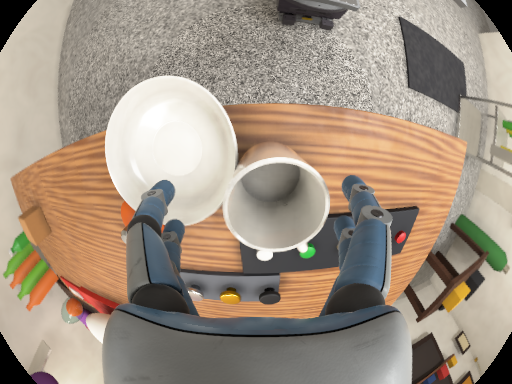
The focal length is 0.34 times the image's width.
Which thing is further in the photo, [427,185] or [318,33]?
[318,33]

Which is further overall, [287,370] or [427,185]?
[427,185]

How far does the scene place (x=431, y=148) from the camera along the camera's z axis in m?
0.206

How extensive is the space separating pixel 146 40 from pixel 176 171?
45.71 inches

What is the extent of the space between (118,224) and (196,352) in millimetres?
379

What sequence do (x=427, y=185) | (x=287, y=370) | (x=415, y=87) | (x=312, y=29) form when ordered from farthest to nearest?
(x=415, y=87) > (x=312, y=29) > (x=427, y=185) > (x=287, y=370)

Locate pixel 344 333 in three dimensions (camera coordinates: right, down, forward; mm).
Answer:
(18, 29, 24)

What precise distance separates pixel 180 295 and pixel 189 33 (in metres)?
1.181

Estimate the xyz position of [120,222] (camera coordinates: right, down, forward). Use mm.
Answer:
(-274, 62, 278)

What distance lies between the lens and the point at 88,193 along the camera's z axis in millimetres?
252

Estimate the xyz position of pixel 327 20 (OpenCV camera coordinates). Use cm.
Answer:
(39.1, -93.8, 57.2)

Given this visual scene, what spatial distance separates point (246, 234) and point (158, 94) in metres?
0.191

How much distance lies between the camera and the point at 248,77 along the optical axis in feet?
2.610

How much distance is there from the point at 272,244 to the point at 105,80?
4.824 ft

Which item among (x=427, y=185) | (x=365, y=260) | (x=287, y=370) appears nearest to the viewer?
(x=287, y=370)

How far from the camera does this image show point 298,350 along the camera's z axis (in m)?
0.021

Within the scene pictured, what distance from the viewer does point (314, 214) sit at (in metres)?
0.165

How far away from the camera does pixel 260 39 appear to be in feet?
2.286

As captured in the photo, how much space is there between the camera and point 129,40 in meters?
0.625

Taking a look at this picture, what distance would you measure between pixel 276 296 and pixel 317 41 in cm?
115.5

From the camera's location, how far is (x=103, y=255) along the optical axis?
1.086 feet

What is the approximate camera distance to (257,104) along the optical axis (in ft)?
0.651

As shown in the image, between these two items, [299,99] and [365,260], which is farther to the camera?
[299,99]
